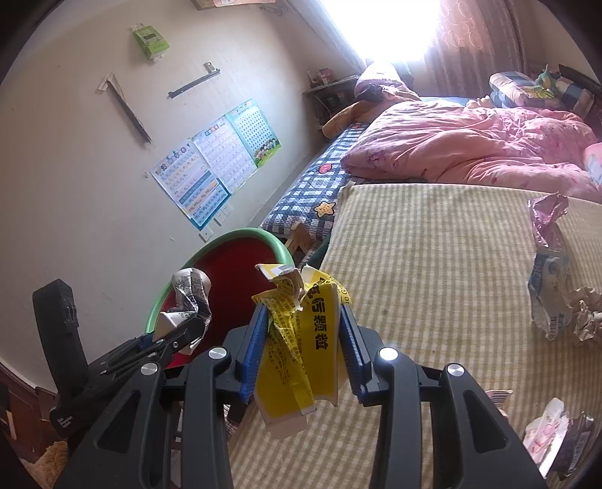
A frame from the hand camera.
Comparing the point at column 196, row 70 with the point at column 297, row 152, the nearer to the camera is the point at column 196, row 70.
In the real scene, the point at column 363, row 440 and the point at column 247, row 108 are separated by 2.21 m, point to point.
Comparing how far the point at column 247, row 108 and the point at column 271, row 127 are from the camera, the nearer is the point at column 247, row 108.
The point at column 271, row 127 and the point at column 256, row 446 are 2.32 m apart.
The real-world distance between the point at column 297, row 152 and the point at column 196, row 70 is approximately 1.37 m.
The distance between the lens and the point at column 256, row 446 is 0.17 m.
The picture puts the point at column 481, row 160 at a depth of 0.61 m.
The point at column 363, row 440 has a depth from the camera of 0.15 m.
